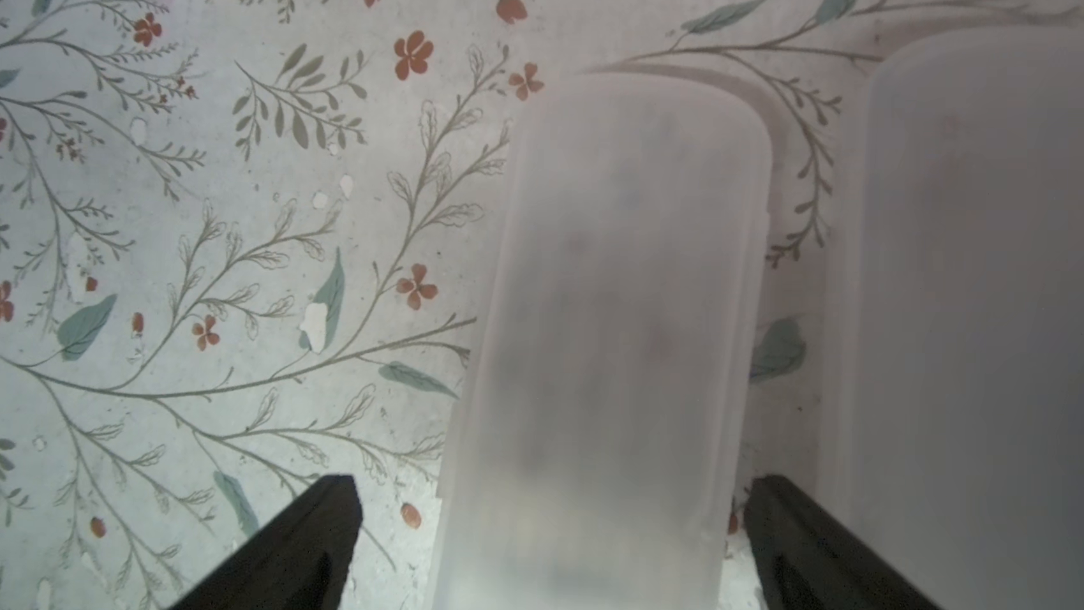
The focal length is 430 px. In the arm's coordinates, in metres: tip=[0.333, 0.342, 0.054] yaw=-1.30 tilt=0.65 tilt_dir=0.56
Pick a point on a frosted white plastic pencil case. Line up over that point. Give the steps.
Frosted white plastic pencil case: pixel (615, 314)
Going straight down, the gripper lands at: (580, 455)
Offset right in the image ≈ 0.011 m
Offset up in the image ≈ 0.040 m
Image right, in the arm's axes = (cos(yaw), sin(yaw)) = (cos(-1.30), sin(-1.30)) = (0.267, -0.964)
Image up, in the arm's axes = (-sin(yaw), cos(yaw)) = (0.964, 0.267)
Move = offset right × image right + offset up × image up = 0.011 × (0.267, -0.964) + 0.040 × (0.964, 0.267) = (0.041, 0.000) m
Target = tip + move = (0.333, 0.342) + (0.041, 0.000) = (0.374, 0.342) m
Distance to move = √(0.041² + 0.000²) = 0.041 m
Already lined up (within 0.02 m)? 0.041 ≥ 0.02, so no
